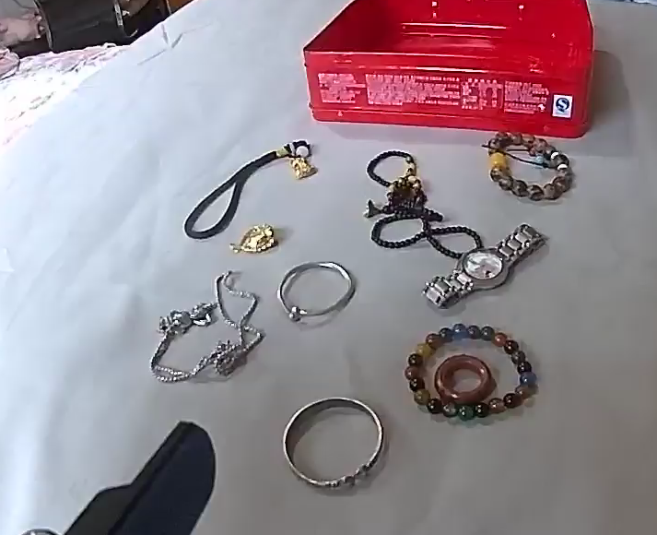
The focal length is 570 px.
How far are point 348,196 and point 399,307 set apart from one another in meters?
0.118

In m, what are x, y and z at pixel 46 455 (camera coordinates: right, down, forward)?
(-0.168, 0.105, 0.286)

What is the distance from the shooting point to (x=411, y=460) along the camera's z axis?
252 mm

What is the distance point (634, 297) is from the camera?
297mm

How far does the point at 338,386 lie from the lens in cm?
29.1

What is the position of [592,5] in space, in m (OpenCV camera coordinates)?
(0.357, -0.379, 0.676)

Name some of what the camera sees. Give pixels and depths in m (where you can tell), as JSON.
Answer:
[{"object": "watch", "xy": [482, 267], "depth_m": 0.329}, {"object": "silver bangle", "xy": [334, 443]}, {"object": "open red tin", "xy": [448, 101], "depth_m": 0.444}, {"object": "bead bracelet", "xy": [471, 371]}, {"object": "chain", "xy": [208, 332]}]

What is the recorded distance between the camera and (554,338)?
0.943 ft

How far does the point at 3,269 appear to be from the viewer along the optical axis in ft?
1.381

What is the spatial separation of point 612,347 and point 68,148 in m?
0.549

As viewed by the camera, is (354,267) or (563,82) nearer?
(354,267)

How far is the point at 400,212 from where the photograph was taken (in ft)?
1.264

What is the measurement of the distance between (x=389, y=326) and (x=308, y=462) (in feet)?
0.306

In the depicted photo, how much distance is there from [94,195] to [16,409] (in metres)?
0.221

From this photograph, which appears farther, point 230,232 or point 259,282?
point 230,232

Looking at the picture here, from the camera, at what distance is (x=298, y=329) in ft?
1.062

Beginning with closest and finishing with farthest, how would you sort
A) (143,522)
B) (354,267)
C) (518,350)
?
(143,522), (518,350), (354,267)

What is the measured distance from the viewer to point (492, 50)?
0.578m
